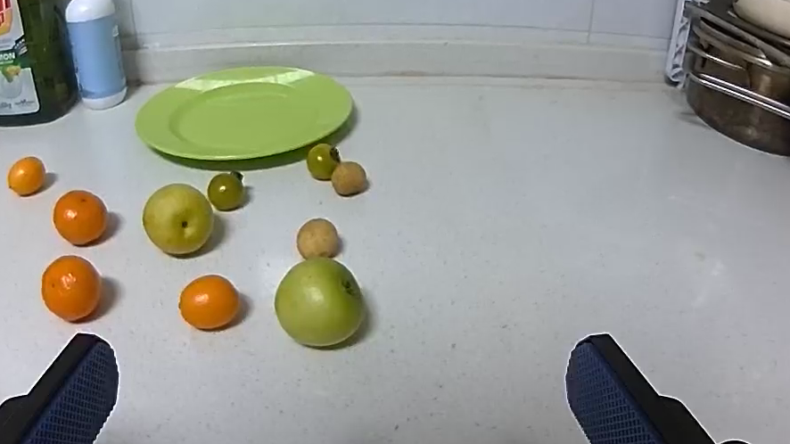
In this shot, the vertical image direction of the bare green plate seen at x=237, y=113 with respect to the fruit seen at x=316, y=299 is up.
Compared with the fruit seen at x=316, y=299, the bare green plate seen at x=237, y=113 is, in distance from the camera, farther.
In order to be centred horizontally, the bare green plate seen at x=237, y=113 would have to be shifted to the right.
